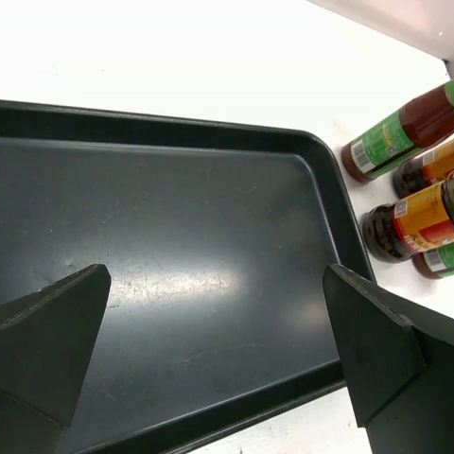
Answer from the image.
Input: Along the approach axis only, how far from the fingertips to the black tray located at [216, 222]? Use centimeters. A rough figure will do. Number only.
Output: 13
